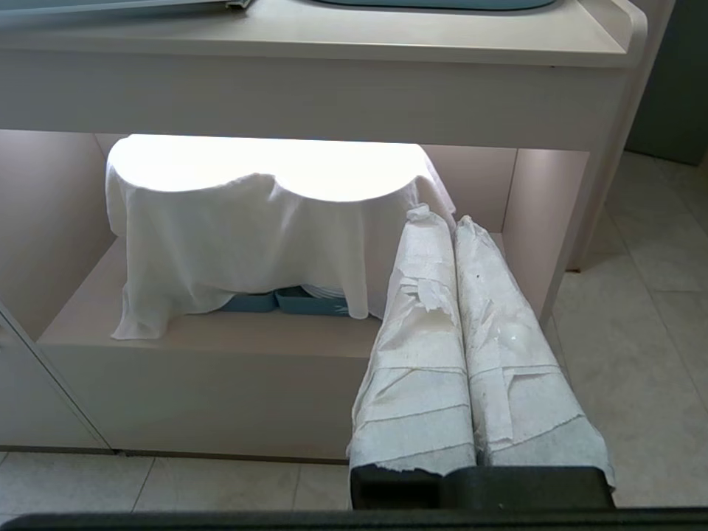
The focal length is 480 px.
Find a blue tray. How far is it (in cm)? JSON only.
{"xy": [258, 303], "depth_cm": 86.4}
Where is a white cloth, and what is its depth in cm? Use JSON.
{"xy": [248, 214], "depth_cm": 75.5}
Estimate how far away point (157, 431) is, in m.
1.00
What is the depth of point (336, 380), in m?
0.86
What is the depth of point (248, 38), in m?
0.47
